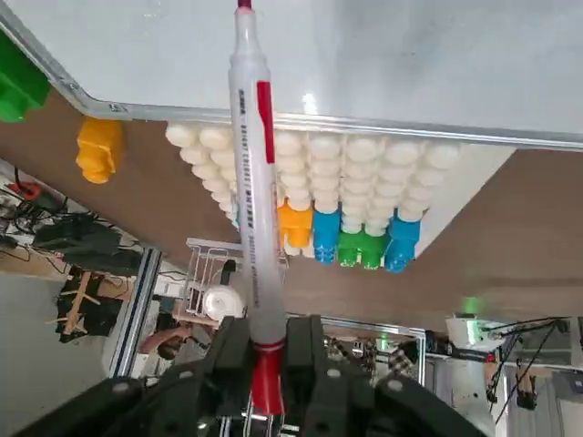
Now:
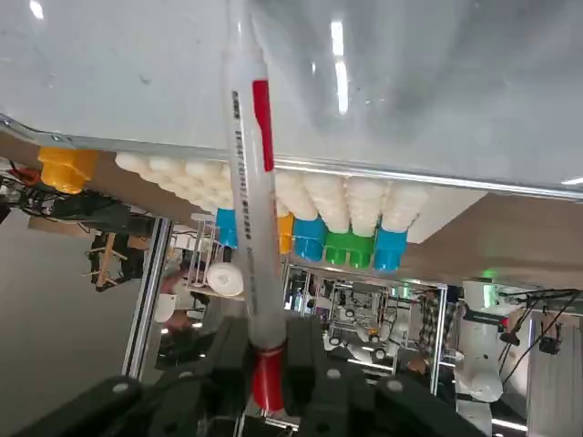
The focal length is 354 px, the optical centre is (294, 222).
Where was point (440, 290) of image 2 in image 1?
[418, 340]
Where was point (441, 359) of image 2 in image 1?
hidden
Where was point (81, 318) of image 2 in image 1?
[30, 383]
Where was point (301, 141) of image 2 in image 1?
[357, 95]
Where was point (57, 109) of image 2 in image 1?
[135, 66]
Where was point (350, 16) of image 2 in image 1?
out of view
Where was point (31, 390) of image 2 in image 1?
out of view
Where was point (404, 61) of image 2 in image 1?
out of view
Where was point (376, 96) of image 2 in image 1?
[441, 32]
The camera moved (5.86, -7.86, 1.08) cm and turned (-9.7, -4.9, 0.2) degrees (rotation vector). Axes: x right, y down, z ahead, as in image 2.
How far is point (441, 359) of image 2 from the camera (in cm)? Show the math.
Match in image 1: hidden, so can't triangulate
Depth by eye ≈ 240.0 cm
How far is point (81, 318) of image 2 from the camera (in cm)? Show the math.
Match in image 1: (30, 383)
Lens distortion: small
With the camera's turn undone = (30, 383) rotated by (9.7, 4.9, -0.2) degrees = (88, 309)
Parallax in y = 309 - 318 = -9 px, too small to triangulate
Depth by eye ≈ 357.7 cm
